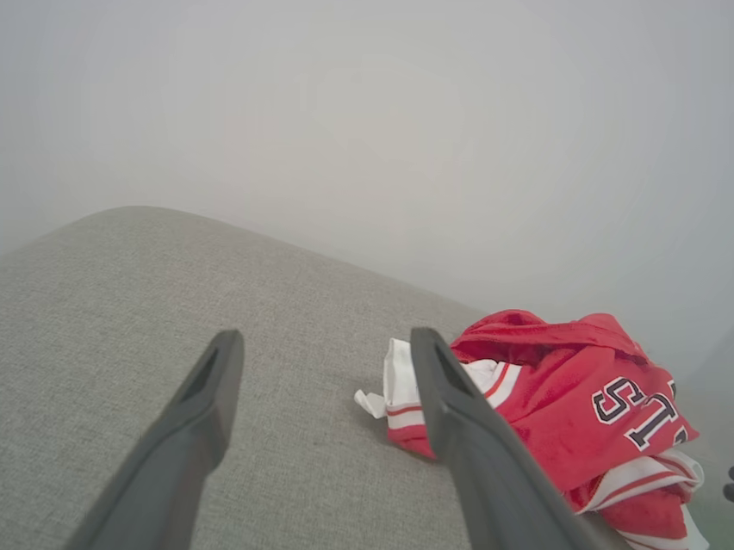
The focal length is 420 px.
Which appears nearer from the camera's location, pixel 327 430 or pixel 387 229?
pixel 327 430

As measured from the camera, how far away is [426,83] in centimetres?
58.9

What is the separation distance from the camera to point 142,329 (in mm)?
299

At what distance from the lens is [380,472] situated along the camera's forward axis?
260mm

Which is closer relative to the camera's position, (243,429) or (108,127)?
(243,429)

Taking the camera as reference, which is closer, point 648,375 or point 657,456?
point 657,456

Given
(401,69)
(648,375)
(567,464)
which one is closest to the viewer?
(567,464)

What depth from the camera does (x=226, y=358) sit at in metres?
0.088

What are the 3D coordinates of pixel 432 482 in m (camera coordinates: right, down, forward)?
(0.040, 0.128, 0.265)

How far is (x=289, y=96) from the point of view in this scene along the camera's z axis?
0.601 meters

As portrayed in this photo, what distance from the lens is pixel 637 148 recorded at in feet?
2.033

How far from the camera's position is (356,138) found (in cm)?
62.5

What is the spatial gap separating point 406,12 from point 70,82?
0.511 metres

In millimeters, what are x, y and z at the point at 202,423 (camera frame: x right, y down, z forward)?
(-29, 26, 73)

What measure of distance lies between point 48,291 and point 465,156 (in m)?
0.541

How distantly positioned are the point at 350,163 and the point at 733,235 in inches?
23.50

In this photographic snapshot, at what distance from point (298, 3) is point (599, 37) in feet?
1.285

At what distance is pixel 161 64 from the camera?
587 mm

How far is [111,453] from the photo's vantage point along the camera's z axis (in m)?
0.219

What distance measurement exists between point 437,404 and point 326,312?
12.06 inches

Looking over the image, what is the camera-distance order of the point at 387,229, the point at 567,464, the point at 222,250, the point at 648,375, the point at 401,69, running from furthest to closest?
the point at 387,229, the point at 401,69, the point at 222,250, the point at 648,375, the point at 567,464

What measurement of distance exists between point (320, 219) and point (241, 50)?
26.9cm

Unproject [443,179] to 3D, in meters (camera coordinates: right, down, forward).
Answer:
(0.114, -0.144, 0.650)
